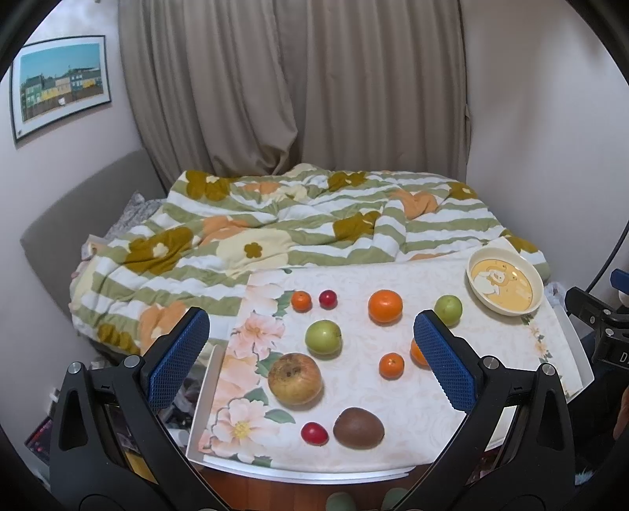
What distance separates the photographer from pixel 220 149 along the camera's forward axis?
1.33m

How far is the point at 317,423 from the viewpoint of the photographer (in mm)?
246

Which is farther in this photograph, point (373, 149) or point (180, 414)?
point (373, 149)

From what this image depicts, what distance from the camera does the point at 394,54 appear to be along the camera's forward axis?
1.04m

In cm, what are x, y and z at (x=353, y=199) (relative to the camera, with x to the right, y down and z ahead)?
(18.9, -19.3, 111.2)

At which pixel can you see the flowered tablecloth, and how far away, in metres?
[370,397], 0.280 metres

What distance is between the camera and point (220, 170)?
141.9cm

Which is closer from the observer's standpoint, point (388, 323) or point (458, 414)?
point (458, 414)

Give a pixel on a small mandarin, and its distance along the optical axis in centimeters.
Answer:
(391, 364), 29.2 centimeters

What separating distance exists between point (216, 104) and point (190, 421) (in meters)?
1.54

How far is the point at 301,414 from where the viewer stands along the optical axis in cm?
26.9

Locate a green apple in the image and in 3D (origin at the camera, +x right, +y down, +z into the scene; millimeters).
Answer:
(323, 337), at (15, 139, 328)

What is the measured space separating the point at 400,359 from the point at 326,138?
1377 millimetres

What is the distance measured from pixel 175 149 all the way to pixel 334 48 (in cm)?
118.2

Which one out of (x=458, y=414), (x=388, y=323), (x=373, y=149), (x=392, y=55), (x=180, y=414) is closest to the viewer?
(x=458, y=414)

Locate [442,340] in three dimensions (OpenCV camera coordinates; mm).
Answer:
(50, 39, 79)

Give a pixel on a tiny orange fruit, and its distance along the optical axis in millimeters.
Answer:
(302,301), 412 millimeters

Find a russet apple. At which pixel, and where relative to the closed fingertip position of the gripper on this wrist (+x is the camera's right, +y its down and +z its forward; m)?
(295, 378), offset (-0.022, 0.136, 0.133)

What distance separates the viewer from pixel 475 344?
0.31 metres

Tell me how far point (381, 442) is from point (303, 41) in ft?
5.28

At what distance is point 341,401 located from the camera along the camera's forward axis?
28.0cm

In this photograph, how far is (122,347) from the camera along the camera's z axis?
0.62 metres

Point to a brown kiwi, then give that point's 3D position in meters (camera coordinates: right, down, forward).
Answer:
[359, 429], at (0.054, 0.221, 0.215)
